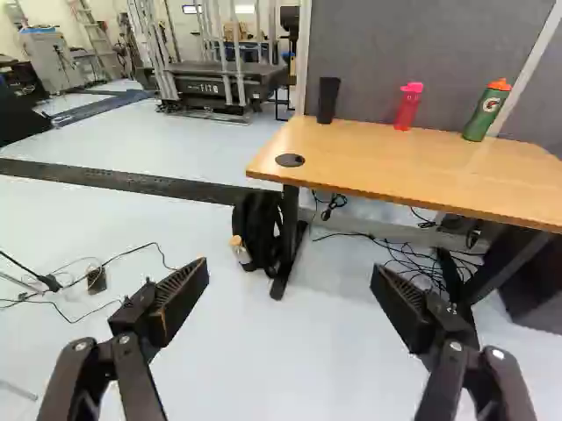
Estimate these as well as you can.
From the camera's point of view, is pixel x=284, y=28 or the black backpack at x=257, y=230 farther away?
pixel x=284, y=28
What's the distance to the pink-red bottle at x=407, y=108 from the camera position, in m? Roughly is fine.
0.83 m
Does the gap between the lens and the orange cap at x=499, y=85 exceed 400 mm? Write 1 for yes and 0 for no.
1
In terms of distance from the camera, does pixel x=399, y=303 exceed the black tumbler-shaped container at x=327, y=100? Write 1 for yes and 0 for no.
0
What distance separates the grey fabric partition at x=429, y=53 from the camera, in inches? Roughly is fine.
31 in
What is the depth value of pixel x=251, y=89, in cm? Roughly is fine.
269 cm
